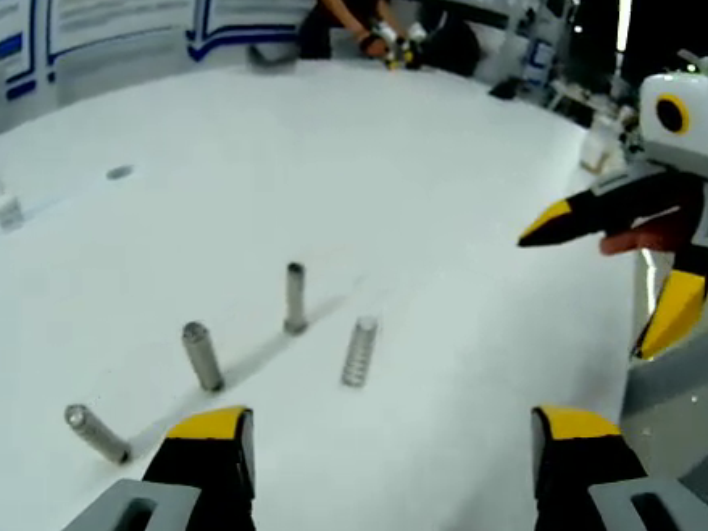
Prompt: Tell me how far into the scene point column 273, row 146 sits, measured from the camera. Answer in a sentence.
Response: It's roughly 47.1 centimetres from the lens.

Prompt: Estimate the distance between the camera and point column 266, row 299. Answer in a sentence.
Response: The camera is 25.8 centimetres from point column 266, row 299.

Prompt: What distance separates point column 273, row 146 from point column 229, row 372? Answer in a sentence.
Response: My estimate is 36.0 centimetres.

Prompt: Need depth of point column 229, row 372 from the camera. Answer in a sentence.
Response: I'd say 20.7 centimetres.

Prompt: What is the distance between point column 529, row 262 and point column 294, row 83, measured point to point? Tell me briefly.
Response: Close to 75.2 centimetres.

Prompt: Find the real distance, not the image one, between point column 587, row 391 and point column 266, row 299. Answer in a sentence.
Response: My estimate is 27.1 centimetres.

